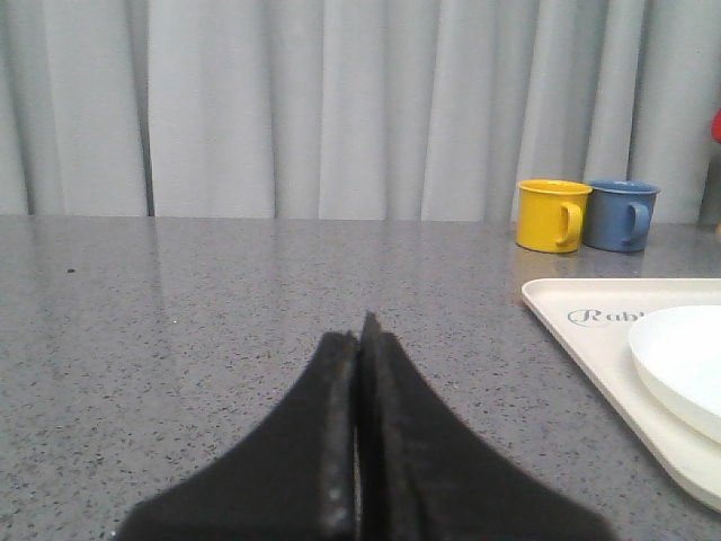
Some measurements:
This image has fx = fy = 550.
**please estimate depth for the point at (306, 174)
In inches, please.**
The point at (306, 174) sits about 28.4 in away.

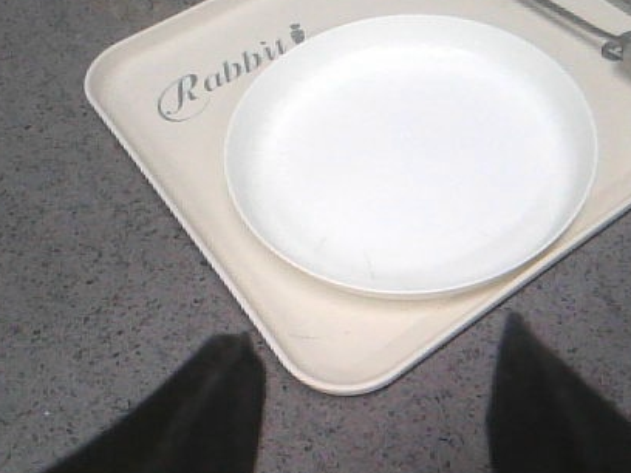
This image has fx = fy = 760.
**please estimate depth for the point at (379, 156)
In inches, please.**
The point at (379, 156) sits about 15.4 in away.

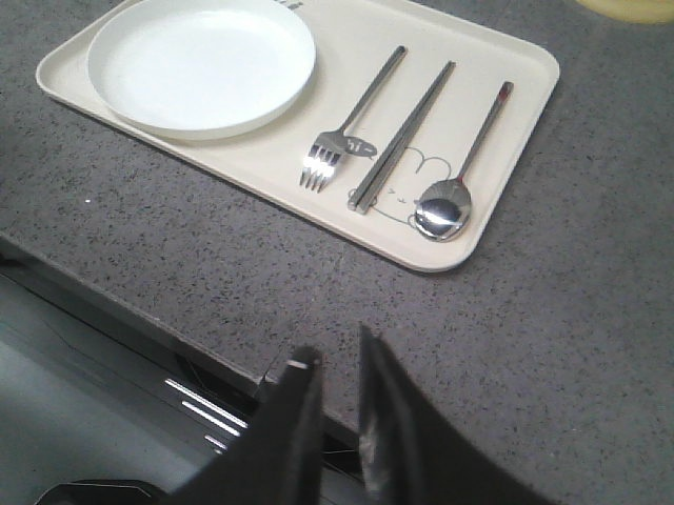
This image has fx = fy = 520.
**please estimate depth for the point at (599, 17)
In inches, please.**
The point at (599, 17) sits about 20.3 in away.

